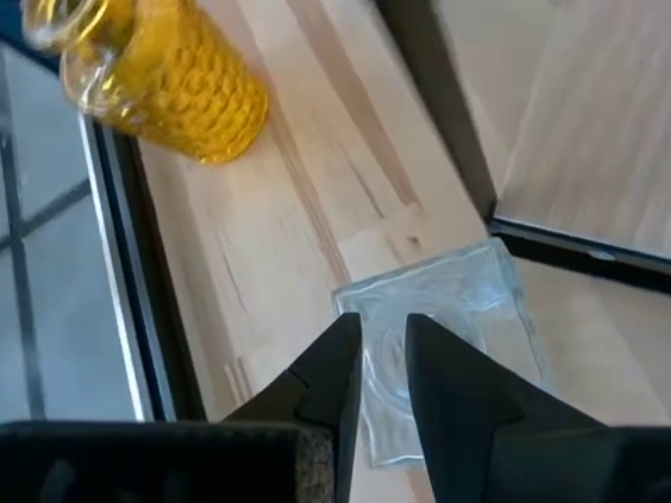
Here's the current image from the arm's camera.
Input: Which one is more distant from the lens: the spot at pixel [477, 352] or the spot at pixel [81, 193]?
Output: spot at pixel [81, 193]
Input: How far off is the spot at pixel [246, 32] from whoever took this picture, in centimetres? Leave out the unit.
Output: 25.5
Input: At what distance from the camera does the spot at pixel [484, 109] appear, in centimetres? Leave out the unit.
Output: 19.3
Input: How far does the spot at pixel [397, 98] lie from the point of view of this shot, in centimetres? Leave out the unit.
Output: 21.0
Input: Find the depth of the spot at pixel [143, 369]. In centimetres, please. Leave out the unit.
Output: 22.6
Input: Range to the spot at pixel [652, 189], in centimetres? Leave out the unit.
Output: 12.3
